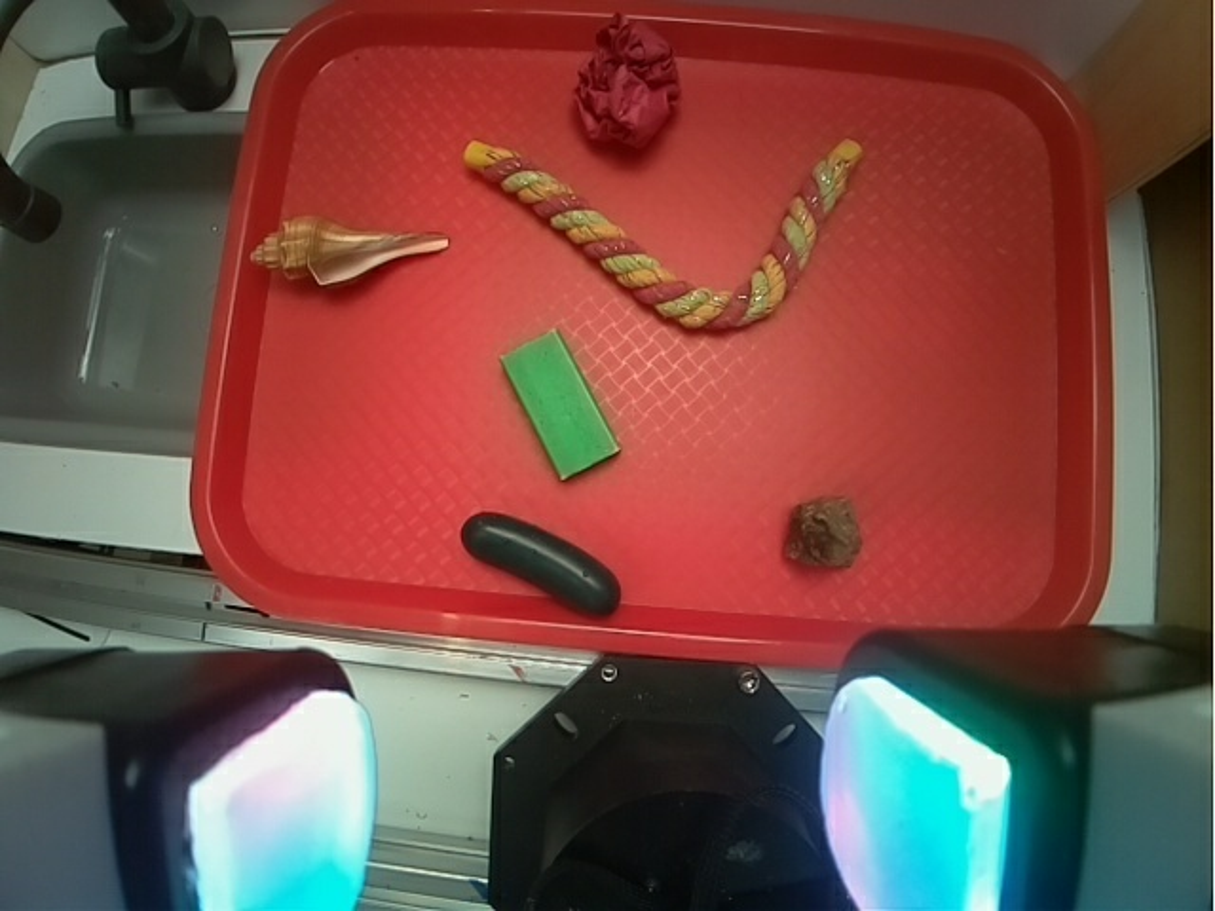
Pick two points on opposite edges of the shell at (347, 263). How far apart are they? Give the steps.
Real span ≈ 2.4 cm
Edges: (344, 283), (352, 231)
Apparent span = √((352 - 344)² + (283 - 231)²) = 53 px
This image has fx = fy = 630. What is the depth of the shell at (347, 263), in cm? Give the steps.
Distance from the camera = focal length · real span / apparent span = 630 · 2.4 / 53 = 28.5 cm
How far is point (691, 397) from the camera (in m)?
0.290
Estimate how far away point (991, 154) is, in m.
0.294
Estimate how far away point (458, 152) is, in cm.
30.5
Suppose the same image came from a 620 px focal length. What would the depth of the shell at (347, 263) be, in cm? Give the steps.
Distance from the camera = focal length · real span / apparent span = 620 · 2.4 / 53 = 28.1 cm
